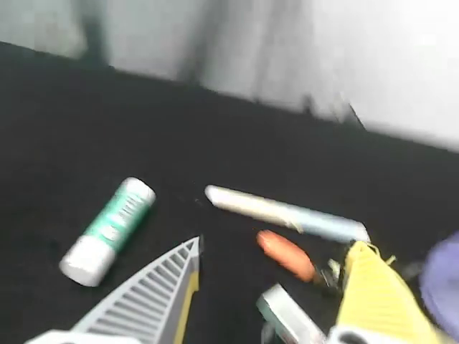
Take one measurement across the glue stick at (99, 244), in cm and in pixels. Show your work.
True span: about 8.8 cm
Endpoints: (74, 280), (143, 182)
Span in pixels = sqrt((143 - 74)^2 + (280 - 182)^2) = 120 px
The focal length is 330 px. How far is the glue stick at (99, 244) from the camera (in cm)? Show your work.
Depth = focal length * true span / span in pixels = 330 * 8.8 / 120 = 24.2 cm
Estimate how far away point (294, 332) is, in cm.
20.0
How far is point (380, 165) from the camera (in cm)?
39.2
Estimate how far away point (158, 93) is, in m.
0.391
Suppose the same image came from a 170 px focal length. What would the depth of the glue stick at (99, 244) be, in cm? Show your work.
Depth = focal length * true span / span in pixels = 170 * 8.8 / 120 = 12.5 cm
